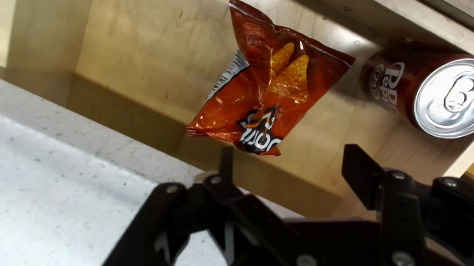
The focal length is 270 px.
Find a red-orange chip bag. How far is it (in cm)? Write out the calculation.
Location: (266, 88)
Edge pixels: (250, 153), (292, 29)
Span in pixels = √((292 - 250)² + (153 - 29)²) = 131 px
True span ≈ 11.4 cm
Depth = focal length × true span / span in pixels = 270 × 11.4 / 131 = 23.5 cm
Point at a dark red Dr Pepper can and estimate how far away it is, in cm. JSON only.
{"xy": [392, 81], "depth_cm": 20.8}
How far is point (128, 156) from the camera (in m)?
0.170
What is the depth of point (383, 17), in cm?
20.0
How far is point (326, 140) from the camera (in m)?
0.304
